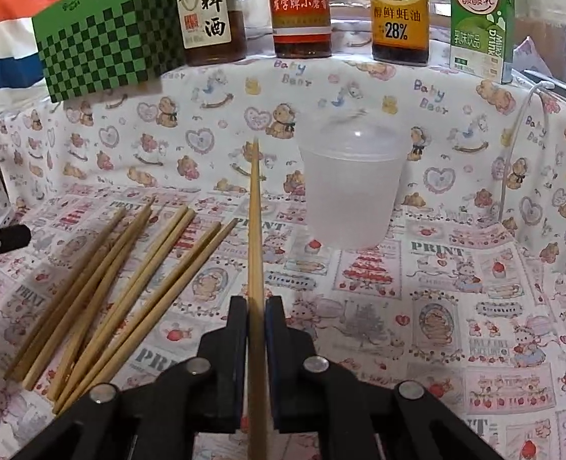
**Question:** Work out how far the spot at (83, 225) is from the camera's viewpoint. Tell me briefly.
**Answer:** 31.1 cm, roughly.

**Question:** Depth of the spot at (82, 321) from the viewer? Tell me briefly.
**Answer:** Estimated at 19.5 cm.

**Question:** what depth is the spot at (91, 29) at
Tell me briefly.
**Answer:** I'd estimate 23.2 cm.

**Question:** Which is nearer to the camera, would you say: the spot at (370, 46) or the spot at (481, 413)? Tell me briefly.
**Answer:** It looks like the spot at (481, 413) is nearer.

